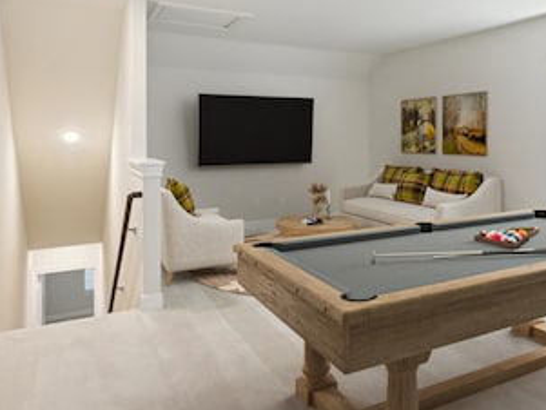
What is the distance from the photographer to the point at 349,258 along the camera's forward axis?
7.18 feet

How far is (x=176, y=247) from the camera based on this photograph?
14.1 feet

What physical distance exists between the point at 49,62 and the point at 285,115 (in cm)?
293

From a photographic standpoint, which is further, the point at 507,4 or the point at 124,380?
the point at 507,4

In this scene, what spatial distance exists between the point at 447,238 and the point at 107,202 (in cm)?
470

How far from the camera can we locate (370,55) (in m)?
6.75

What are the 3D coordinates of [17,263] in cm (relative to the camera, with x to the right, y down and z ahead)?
(-268, 58, 563)

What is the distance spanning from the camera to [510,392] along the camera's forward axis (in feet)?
7.92

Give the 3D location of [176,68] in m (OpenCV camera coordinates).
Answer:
(-1.18, -1.76, 6.08)

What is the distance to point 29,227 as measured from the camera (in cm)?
643

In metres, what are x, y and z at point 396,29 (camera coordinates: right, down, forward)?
(1.41, -1.99, 5.07)

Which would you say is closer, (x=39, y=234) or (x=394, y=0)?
(x=394, y=0)

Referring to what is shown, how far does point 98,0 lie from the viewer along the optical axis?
4.19 metres

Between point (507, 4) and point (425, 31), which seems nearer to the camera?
point (507, 4)

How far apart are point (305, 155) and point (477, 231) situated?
421 centimetres

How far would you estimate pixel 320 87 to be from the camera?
6.92 m

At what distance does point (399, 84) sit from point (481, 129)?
1666 millimetres

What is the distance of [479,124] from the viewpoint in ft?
17.3

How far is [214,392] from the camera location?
2.59 metres

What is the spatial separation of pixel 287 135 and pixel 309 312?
16.7ft

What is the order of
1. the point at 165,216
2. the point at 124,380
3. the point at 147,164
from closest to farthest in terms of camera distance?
the point at 124,380 → the point at 147,164 → the point at 165,216

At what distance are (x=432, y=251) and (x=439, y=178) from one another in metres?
3.61

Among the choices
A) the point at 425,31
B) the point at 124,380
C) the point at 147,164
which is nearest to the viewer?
the point at 124,380
